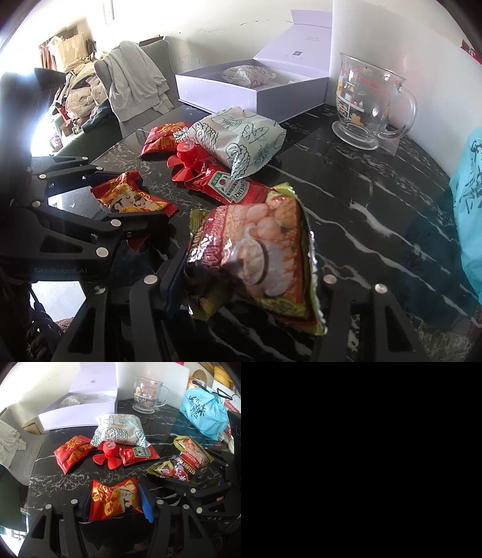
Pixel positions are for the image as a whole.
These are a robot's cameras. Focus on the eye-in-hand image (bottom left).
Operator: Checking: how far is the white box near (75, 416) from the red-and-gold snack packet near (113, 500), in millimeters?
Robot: About 201 millimeters apart.
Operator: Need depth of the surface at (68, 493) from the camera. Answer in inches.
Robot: Its depth is about 4.6 inches.
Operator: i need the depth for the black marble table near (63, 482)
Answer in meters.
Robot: Roughly 0.127 meters from the viewpoint.
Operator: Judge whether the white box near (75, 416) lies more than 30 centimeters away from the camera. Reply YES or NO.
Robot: NO
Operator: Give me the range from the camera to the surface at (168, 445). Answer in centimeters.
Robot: About 18.1 centimeters from the camera.
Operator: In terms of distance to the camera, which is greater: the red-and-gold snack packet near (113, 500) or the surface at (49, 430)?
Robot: It's the surface at (49, 430).
